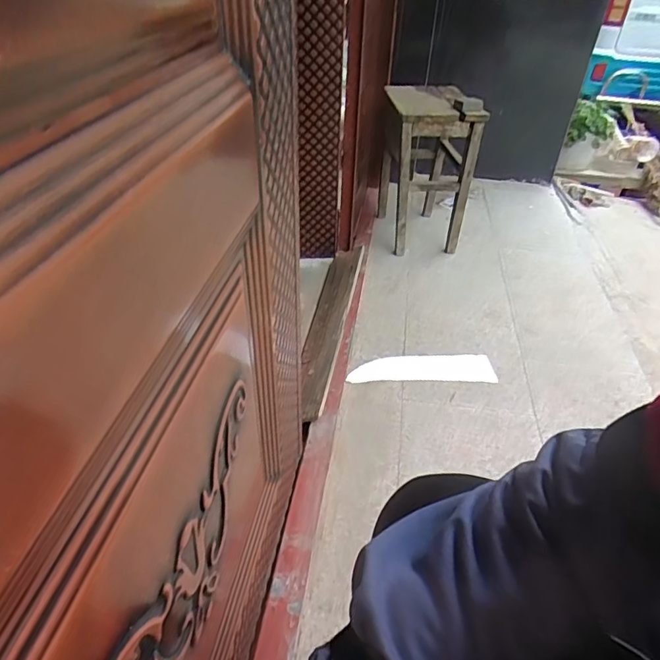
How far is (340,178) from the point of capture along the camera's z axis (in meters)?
1.46

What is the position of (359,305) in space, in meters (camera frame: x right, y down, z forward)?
(0.082, -0.069, 1.374)

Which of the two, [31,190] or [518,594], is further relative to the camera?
[518,594]

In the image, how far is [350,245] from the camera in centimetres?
163.4

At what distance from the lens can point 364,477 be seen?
3.130ft

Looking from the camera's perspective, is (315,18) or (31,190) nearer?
(31,190)

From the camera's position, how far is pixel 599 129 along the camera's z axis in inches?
84.64

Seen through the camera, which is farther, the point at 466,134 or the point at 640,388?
the point at 466,134

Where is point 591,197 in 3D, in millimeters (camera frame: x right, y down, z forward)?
(1110, -563, 2088)

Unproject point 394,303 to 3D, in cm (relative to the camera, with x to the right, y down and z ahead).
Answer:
(18.2, -7.4, 139.8)

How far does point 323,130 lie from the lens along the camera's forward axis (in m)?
1.34

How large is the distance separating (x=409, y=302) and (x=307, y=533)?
74.3 cm

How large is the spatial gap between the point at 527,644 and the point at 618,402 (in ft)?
3.25

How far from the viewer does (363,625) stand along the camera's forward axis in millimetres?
312

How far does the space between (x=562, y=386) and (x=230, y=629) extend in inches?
35.79

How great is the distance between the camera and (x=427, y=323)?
133.1cm

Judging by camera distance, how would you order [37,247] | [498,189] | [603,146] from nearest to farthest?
[37,247] < [498,189] < [603,146]

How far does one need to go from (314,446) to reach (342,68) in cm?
92.8

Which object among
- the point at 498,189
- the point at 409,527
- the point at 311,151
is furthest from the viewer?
the point at 498,189

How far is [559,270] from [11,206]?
1657 mm

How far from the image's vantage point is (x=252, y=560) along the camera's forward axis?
2.306ft

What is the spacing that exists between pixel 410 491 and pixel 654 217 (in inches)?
87.51

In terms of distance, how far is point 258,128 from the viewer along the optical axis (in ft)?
1.51
